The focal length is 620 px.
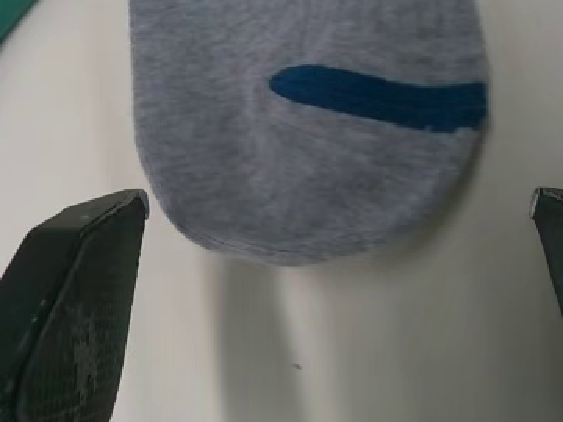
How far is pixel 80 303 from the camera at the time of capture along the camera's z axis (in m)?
0.072

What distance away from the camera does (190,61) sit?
131 millimetres

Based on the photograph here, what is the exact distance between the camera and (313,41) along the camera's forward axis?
112 mm

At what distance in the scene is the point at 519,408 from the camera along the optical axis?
9.8 cm

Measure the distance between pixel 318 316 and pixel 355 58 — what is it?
0.163 feet

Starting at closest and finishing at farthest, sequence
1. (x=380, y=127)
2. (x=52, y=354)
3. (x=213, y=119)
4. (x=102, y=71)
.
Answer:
(x=52, y=354)
(x=380, y=127)
(x=213, y=119)
(x=102, y=71)

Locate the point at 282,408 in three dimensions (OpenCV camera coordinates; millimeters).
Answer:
(0, 39, 126)

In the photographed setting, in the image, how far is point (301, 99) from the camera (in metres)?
0.107

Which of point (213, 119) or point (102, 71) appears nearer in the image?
point (213, 119)

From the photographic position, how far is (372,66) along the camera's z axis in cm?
10.3

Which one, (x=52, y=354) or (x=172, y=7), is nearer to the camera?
(x=52, y=354)

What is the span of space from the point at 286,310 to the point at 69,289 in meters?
0.062

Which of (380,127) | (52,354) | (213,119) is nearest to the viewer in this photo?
(52,354)

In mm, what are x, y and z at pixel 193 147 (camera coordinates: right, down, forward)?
(-18, -13, 125)

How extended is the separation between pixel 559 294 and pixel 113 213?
0.066 meters

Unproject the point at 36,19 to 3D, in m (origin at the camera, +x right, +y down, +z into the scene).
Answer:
(-0.076, -0.060, 0.187)

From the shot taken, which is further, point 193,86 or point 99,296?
point 193,86

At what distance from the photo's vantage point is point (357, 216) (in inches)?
4.16

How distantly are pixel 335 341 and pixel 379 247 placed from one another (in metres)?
0.022

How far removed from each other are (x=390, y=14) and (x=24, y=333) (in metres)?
0.078

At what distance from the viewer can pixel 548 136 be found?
10.0 centimetres

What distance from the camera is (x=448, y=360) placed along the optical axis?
0.351 feet
